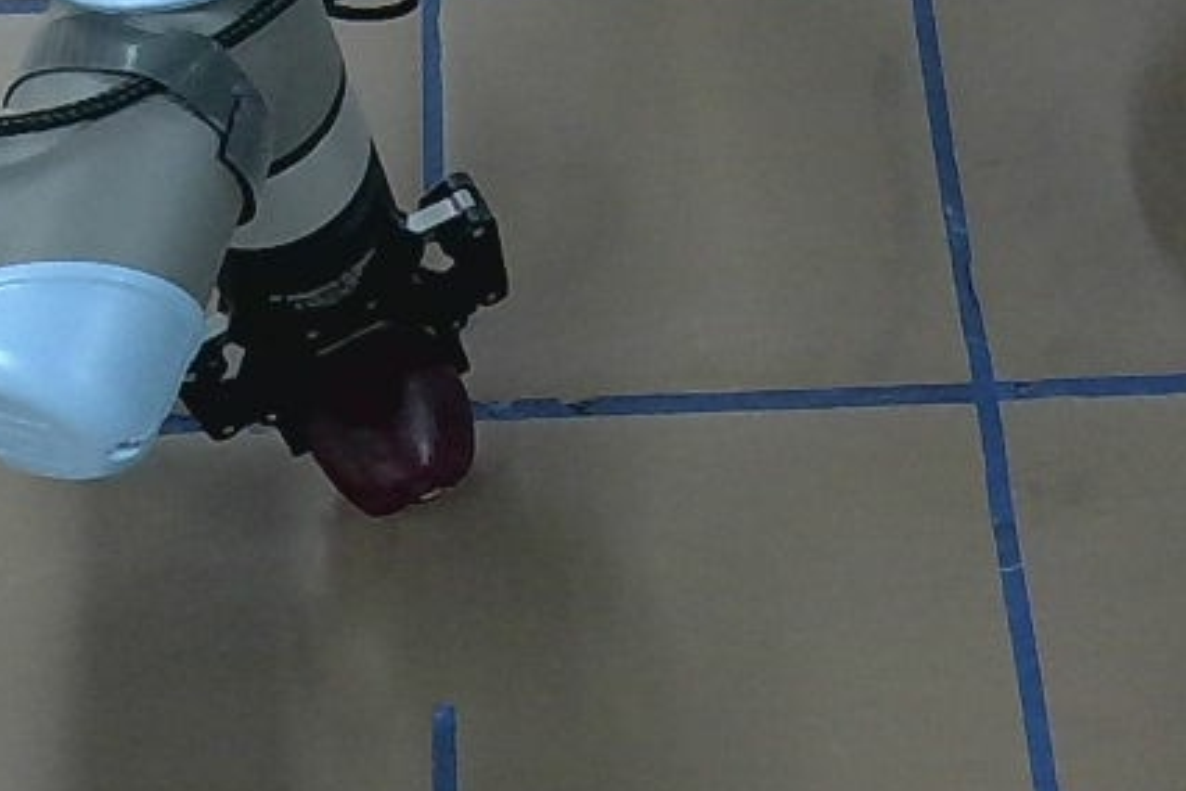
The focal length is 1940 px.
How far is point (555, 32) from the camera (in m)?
0.966
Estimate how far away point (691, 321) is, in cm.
89.9
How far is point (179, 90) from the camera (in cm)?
54.8
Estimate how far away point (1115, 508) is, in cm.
84.9
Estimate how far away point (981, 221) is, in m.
0.908
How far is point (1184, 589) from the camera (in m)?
0.832
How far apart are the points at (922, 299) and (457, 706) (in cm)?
29.0
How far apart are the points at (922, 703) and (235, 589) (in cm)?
29.9
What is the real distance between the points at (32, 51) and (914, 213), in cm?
49.3
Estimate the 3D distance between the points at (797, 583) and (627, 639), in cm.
7.8
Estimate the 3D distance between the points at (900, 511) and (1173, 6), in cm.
30.4
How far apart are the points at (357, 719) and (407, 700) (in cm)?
2.3
